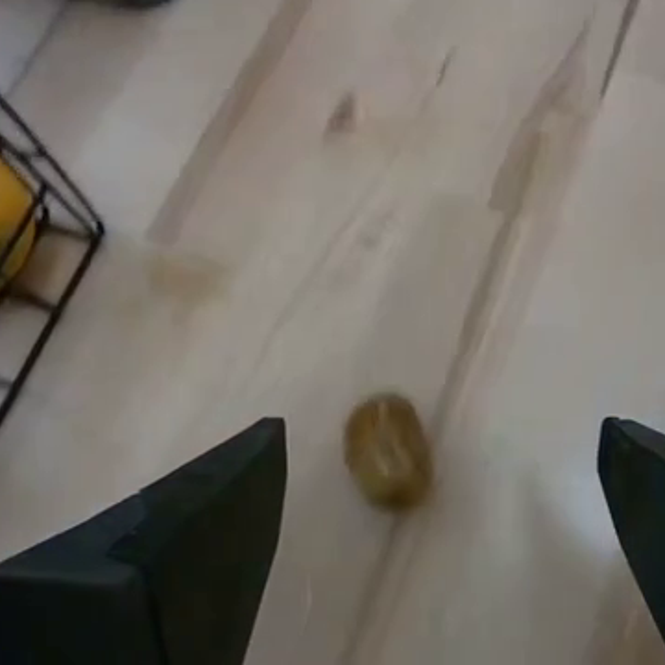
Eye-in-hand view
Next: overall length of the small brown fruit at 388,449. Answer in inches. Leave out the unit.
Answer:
1.2
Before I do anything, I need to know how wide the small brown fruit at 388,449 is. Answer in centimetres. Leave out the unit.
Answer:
2.2
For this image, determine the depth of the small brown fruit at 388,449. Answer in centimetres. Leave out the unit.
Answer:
15.5
